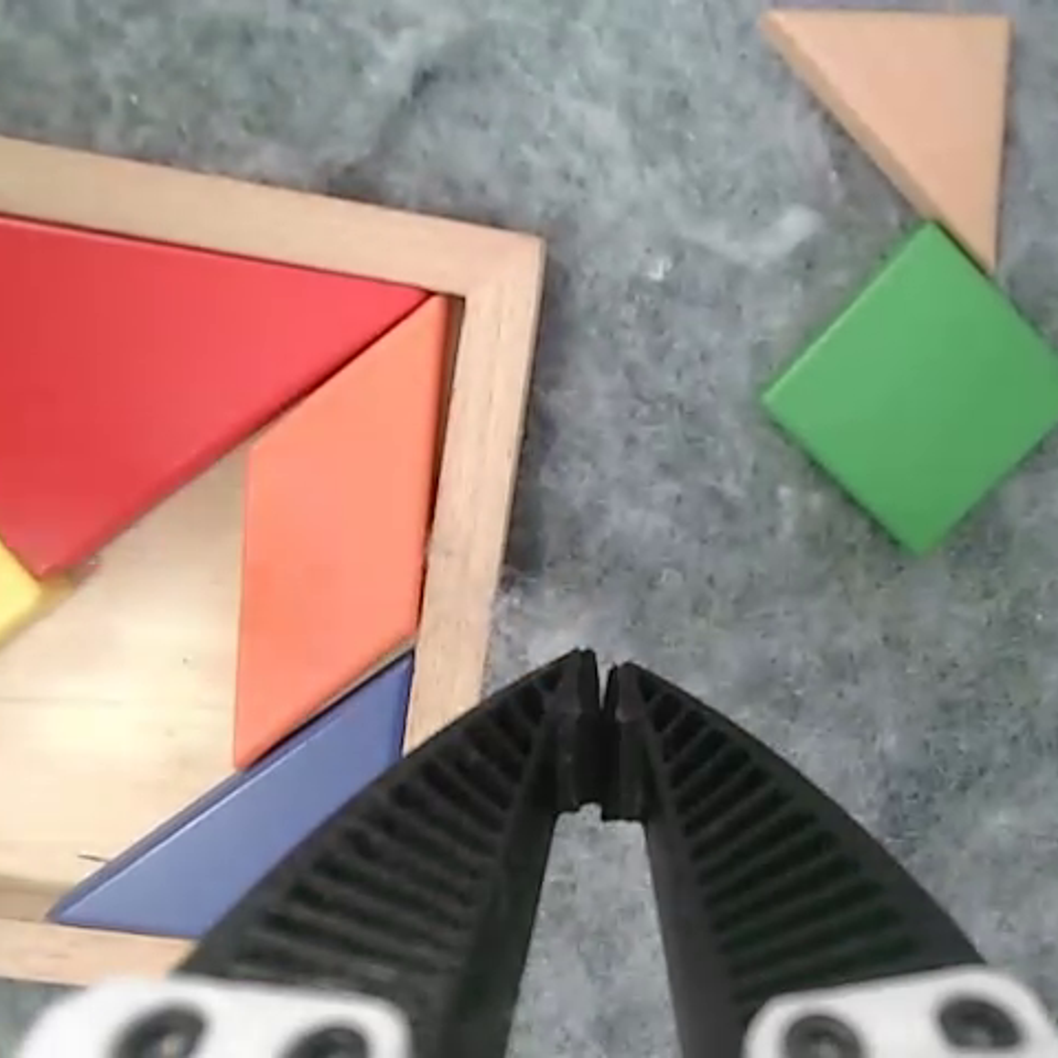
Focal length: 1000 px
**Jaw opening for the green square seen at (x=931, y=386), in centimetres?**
It's about 3.6 centimetres across.

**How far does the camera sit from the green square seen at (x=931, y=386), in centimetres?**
Maybe 14.9 centimetres.

